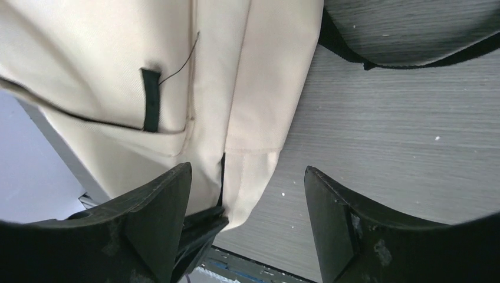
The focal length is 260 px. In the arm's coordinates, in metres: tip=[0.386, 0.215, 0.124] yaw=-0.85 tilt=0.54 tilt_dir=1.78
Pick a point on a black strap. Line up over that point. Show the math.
Black strap: pixel (332, 40)
Going straight down, the gripper lands at: (289, 117)
Offset right in the picture ≈ 0.017 m
Offset up in the picture ≈ 0.054 m
Picture right, in the arm's axes = (cos(yaw), sin(yaw)) = (cos(-0.85), sin(-0.85)) = (0.660, -0.751)
Picture up, in the arm's axes = (-sin(yaw), cos(yaw)) = (0.751, 0.660)
Move = offset right × picture right + offset up × picture up = 0.017 × (0.660, -0.751) + 0.054 × (0.751, 0.660) = (0.052, 0.023) m
Target = tip + move = (0.386, 0.215) + (0.052, 0.023) = (0.438, 0.238) m
Length of the move = √(0.052² + 0.023²) = 0.057 m
Lined up before the move (within 0.02 m)? 0.057 ≥ 0.02, so no
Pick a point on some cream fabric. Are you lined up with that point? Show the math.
Cream fabric: pixel (78, 44)
Going straight down, the gripper lands at: (289, 117)
Offset right in the picture ≈ -0.124 m
Offset up in the picture ≈ 0.057 m
Picture right, in the arm's axes = (cos(yaw), sin(yaw)) = (cos(-0.85), sin(-0.85)) = (0.660, -0.751)
Picture up, in the arm's axes = (-sin(yaw), cos(yaw)) = (0.751, 0.660)
Move = offset right × picture right + offset up × picture up = -0.124 × (0.660, -0.751) + 0.057 × (0.751, 0.660) = (-0.039, 0.131) m
Target = tip + move = (0.386, 0.215) + (-0.039, 0.131) = (0.347, 0.346) m
Length of the move = √((-0.039)² + 0.131²) = 0.137 m
Lined up (within 0.02 m)? 0.137 ≥ 0.02, so no
